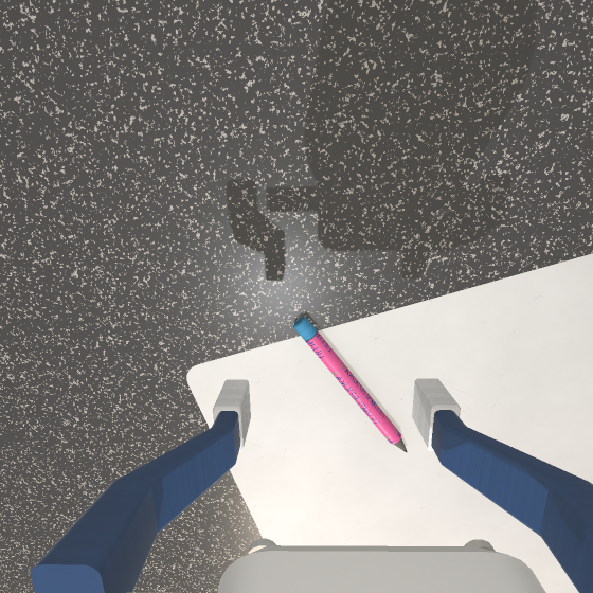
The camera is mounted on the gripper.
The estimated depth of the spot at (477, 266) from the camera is 213 mm.
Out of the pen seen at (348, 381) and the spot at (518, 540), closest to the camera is the pen seen at (348, 381).
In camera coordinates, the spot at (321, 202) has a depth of 203 mm.
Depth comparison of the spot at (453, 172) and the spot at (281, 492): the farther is the spot at (281, 492).
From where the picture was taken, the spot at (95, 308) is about 228 mm away.
